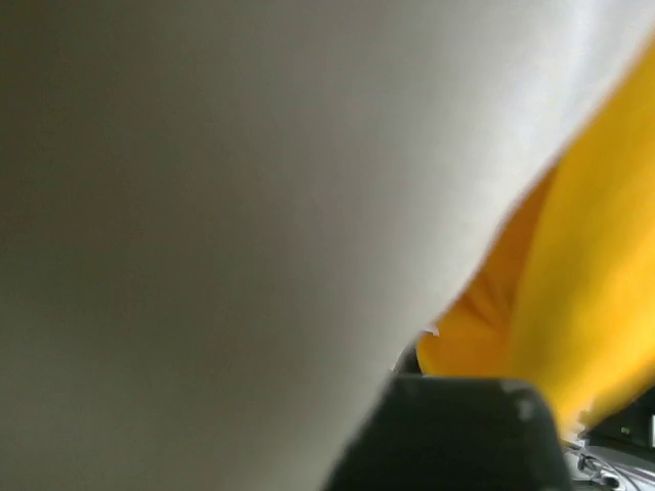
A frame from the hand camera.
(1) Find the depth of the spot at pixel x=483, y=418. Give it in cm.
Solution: approximately 3.0 centimeters
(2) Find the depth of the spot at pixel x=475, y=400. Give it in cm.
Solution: approximately 3.3 centimeters
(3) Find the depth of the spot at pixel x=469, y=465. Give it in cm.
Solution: approximately 2.9 centimeters
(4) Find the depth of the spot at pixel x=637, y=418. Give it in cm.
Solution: approximately 43.0 centimeters
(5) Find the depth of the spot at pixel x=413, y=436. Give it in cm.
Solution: approximately 3.0 centimeters
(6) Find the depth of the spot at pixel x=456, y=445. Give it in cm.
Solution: approximately 3.0 centimeters
